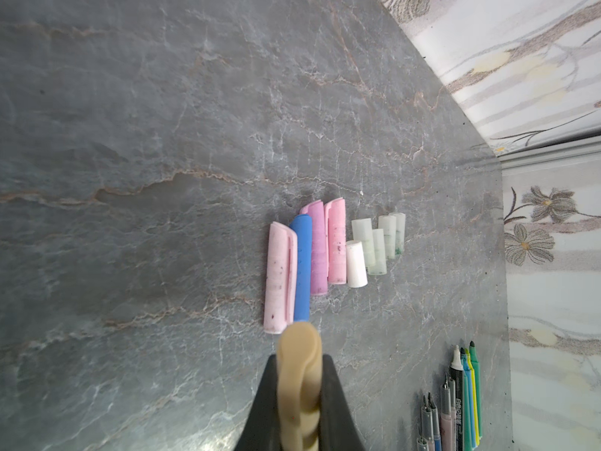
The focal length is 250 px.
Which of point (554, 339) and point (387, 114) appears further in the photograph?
point (554, 339)

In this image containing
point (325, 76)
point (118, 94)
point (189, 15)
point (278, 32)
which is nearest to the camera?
point (118, 94)

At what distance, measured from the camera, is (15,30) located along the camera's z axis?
8.6 cm

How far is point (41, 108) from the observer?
0.294 ft

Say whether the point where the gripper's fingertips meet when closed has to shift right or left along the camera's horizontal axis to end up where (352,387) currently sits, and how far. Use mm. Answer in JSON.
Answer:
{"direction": "right", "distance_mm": 41}

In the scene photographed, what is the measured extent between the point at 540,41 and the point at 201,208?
1.667ft

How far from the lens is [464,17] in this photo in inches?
12.55

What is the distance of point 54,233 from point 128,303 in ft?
0.114

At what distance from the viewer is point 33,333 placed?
0.282ft

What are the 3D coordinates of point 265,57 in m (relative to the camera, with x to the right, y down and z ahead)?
(-0.022, -0.098, 0.156)

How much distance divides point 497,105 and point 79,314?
65.6cm

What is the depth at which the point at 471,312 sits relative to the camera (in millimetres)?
403

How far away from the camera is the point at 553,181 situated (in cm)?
61.5

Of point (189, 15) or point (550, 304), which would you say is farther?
point (550, 304)

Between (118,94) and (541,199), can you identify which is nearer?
(118,94)

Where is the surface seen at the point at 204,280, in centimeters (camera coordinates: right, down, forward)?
(-4.7, 2.5, 12.5)

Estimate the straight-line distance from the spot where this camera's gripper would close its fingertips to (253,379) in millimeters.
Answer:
60

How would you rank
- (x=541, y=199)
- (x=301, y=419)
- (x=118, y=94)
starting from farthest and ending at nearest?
(x=541, y=199) → (x=118, y=94) → (x=301, y=419)

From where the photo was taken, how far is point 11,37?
0.281 feet

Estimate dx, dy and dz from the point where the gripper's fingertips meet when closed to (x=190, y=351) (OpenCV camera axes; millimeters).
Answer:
(-51, 5, 24)

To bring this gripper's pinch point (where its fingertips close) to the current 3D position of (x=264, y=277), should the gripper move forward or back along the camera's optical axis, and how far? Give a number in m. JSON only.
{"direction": "forward", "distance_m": 0.054}

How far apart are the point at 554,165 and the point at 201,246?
0.850 meters

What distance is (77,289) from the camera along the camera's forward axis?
94 millimetres

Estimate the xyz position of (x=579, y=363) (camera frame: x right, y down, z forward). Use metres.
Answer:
(0.617, 0.287, 0.556)

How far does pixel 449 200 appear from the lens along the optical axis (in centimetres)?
36.1

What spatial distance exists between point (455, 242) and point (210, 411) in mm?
371

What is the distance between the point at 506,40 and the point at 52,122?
505mm
